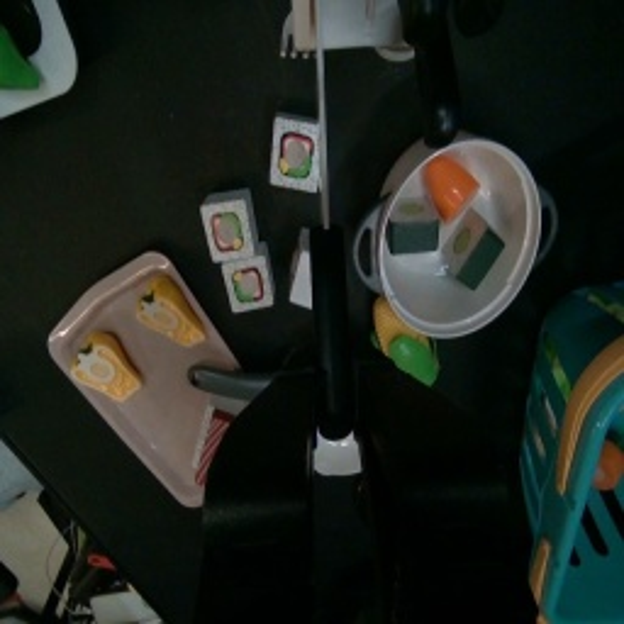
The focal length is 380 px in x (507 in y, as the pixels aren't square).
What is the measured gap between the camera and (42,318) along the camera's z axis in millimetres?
352

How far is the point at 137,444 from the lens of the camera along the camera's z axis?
408mm

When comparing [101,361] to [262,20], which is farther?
[101,361]

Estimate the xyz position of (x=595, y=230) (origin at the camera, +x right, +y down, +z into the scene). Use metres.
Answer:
(0.245, -0.052, 0.329)

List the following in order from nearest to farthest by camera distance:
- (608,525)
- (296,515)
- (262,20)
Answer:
(296,515), (262,20), (608,525)

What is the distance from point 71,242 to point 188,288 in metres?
0.101

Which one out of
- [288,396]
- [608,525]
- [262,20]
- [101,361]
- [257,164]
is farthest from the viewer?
[608,525]

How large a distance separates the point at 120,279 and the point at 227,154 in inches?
4.97

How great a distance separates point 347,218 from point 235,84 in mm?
116

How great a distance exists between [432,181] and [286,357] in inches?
7.08

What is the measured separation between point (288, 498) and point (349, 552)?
1.584ft

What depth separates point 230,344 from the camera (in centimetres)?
36.8

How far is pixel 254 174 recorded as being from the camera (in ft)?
1.000

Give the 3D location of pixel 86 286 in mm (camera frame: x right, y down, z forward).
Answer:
(-204, -16, 341)

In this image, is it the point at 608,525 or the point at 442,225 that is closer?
the point at 442,225

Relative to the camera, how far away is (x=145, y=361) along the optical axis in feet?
1.221

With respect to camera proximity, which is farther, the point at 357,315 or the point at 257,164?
the point at 357,315

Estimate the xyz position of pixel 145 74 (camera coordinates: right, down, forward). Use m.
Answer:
(-0.123, -0.128, 0.276)

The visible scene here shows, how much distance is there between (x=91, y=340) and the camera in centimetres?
34.3

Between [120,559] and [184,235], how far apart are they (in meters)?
0.368

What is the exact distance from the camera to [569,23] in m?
0.269

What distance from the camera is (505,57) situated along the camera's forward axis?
0.907ft

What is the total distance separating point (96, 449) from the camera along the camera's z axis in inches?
16.49
